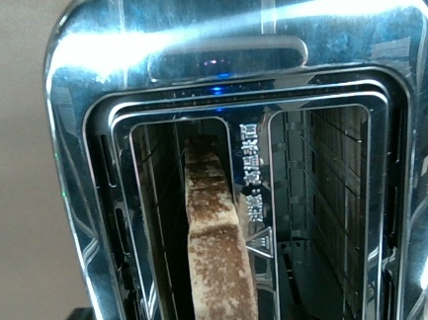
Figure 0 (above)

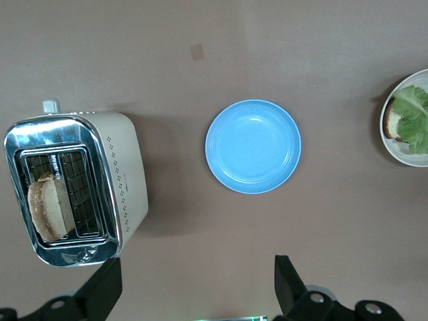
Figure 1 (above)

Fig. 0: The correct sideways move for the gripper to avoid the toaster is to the left.
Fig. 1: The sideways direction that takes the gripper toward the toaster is left.
